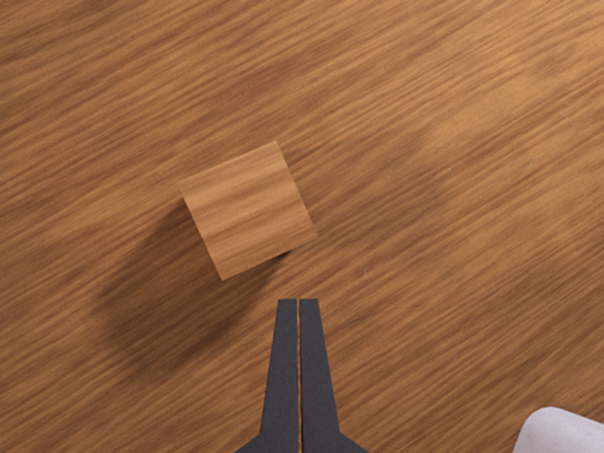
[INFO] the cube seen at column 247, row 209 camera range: 211 mm
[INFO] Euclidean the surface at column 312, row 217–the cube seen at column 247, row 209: 72 mm
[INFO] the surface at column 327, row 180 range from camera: 274 mm
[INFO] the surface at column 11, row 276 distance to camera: 246 mm
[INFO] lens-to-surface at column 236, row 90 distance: 263 mm
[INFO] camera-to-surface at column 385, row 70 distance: 278 mm
